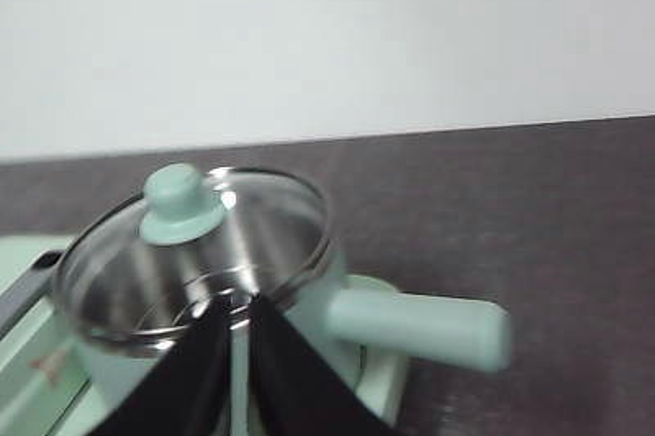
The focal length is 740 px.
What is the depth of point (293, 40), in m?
0.80
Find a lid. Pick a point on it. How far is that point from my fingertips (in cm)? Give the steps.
Where the fingertips would meet: pixel (241, 320), depth ~ 12.3 cm
Lid: pixel (239, 235), depth ~ 44.6 cm
Ahead = object depth - fingertip depth = 44.6 - 12.3 = 32.3 cm
Right of the fingertips ~ 0.2 cm
Down from the fingertips ~ 2.6 cm
Straight-line distance = sqrt(ahead**2 + right**2 + down**2) = sqrt(32.3**2 + 0.2**2 + 2.6**2) = 32.4 cm
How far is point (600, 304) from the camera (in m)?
0.49
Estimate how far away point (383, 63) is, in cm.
77.4
